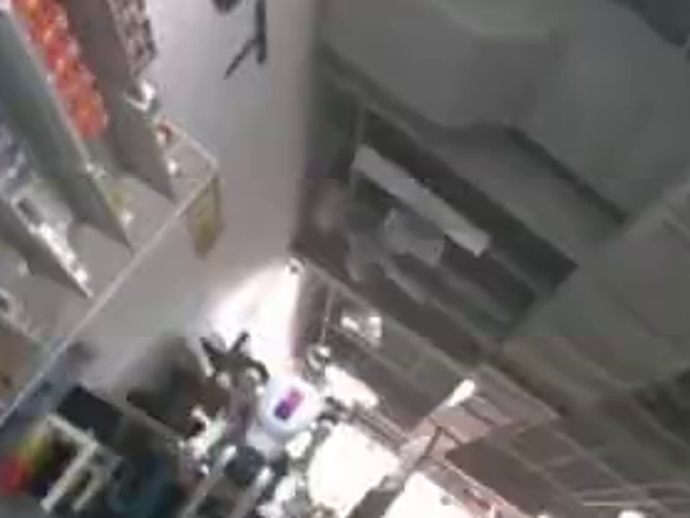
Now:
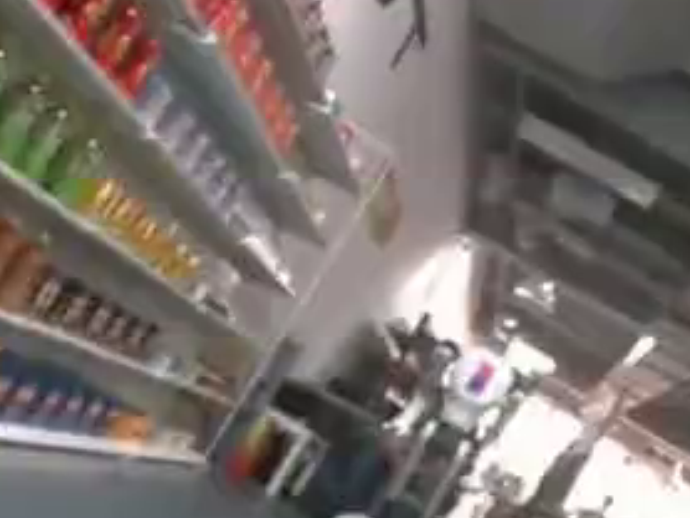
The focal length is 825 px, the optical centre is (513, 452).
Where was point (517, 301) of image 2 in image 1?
[344, 331]
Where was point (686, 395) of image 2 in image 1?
[504, 441]
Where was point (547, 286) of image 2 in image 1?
[374, 320]
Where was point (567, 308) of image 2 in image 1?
[393, 344]
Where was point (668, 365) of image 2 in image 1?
[487, 410]
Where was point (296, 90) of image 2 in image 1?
[108, 79]
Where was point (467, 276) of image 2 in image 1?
[294, 300]
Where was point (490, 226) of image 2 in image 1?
[321, 253]
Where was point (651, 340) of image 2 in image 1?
[472, 384]
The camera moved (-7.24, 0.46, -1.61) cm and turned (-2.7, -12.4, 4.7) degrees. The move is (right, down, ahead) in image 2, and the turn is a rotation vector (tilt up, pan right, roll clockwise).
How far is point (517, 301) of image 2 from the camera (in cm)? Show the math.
In image 1: (344, 331)
Lens distortion: small
With the camera's turn undone = (344, 331) rotated by (2.7, 12.4, -4.7) degrees = (513, 301)
Shift in x = 513 - 517 = -4 px, too small to triangulate
Depth by eye ≈ 813.7 cm
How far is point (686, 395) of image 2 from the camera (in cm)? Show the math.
In image 1: (504, 441)
Lens distortion: small
With the camera's turn undone = (504, 441) rotated by (2.7, 12.4, -4.7) degrees = (682, 395)
Shift in x = 682 - 686 = -4 px, too small to triangulate
Depth by eye ≈ 795.3 cm
